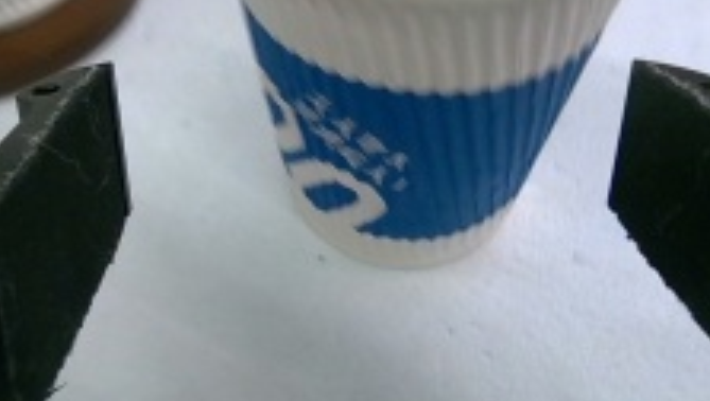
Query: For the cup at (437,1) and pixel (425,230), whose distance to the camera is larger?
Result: Pixel (425,230).
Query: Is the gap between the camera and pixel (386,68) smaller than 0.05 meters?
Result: No.
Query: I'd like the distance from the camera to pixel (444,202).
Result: 13.7 centimeters.
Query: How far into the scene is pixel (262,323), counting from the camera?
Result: 15.7 centimeters.
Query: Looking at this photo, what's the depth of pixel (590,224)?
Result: 17.5 centimeters.
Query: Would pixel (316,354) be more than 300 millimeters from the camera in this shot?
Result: No.
